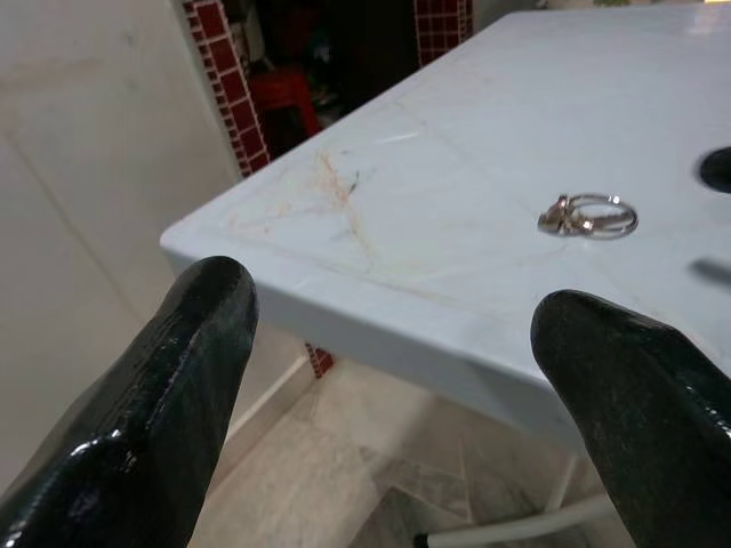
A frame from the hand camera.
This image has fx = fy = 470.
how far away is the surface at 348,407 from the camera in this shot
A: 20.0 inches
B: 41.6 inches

B: 41.6 inches

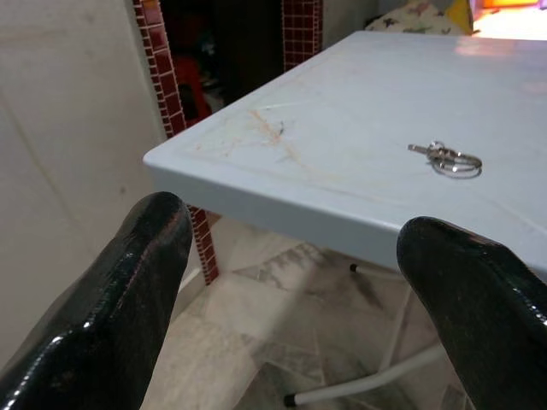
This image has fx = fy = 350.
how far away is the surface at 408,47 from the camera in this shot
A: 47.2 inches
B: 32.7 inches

B: 32.7 inches

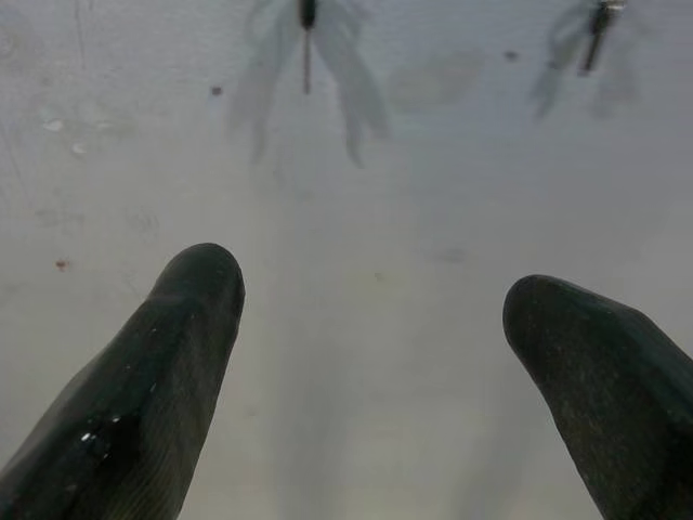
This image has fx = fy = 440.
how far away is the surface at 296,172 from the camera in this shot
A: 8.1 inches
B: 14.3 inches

B: 14.3 inches

